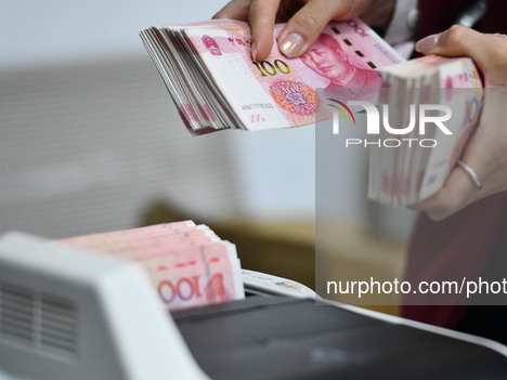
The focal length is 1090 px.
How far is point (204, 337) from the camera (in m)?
0.512
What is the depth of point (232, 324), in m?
0.528
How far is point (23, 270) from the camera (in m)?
0.422
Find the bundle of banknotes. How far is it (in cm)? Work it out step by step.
Pixel: (265, 83)
Edges: (161, 75), (402, 60)
Apparent size = √((402 − 161)² + (75 − 60)²) = 241 px
Actual size ≈ 15.0 cm
Depth = focal length × actual size / apparent size = 1090 × 15.0 / 241 = 67.8 cm
